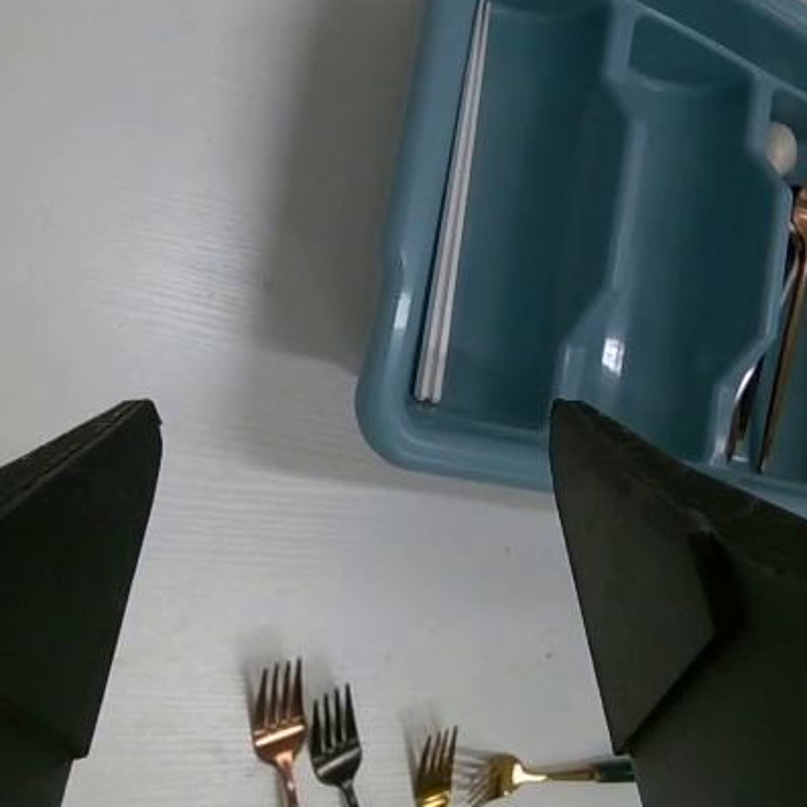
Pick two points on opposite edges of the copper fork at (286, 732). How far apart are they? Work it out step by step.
Actual size ≈ 2.6 cm
Endpoints: (253, 732), (305, 732)
Size in pixels = 305 - 253 = 52 px
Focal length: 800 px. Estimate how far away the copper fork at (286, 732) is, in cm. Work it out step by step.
Depth = focal length · actual size / size in pixels = 800 · 2.6 / 52 = 40.0 cm
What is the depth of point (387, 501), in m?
0.427
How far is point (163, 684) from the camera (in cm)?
37.1
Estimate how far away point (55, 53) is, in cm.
35.6
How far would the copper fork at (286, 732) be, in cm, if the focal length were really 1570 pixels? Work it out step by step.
Depth = focal length · actual size / size in pixels = 1570 · 2.6 / 52 = 78.5 cm
